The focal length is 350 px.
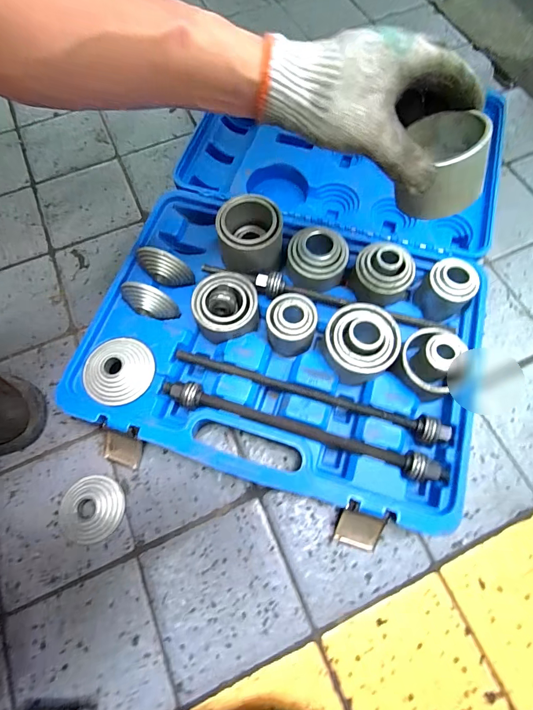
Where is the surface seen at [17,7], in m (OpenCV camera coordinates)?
(-0.159, -0.223, 0.223)

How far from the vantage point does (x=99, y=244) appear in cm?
56.1

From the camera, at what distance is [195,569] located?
1.292 feet

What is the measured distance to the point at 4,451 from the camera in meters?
0.444

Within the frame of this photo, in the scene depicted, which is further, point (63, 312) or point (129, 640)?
point (63, 312)

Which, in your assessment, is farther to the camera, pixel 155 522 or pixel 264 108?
pixel 155 522

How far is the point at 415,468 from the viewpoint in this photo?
0.383 meters

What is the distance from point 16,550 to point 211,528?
22.7 centimetres

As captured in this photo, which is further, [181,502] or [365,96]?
[181,502]

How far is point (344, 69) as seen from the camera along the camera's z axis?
250mm

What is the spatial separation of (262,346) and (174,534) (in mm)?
249

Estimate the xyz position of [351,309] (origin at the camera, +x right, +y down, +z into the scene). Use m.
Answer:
(0.104, -0.056, 0.427)

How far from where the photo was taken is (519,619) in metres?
0.375

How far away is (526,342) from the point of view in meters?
0.490

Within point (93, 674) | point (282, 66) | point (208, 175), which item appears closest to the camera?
point (282, 66)

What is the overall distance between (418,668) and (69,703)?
0.359 metres

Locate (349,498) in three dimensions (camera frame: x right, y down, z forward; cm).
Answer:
(8.8, 15.3, 37.0)

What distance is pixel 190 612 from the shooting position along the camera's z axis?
38.0cm

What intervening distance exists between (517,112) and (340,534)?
78.8 centimetres

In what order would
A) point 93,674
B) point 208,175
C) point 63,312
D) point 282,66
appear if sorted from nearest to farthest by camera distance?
point 282,66, point 93,674, point 63,312, point 208,175

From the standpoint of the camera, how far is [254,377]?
43.3cm

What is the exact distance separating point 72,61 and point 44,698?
578mm

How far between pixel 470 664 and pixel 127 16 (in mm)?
644
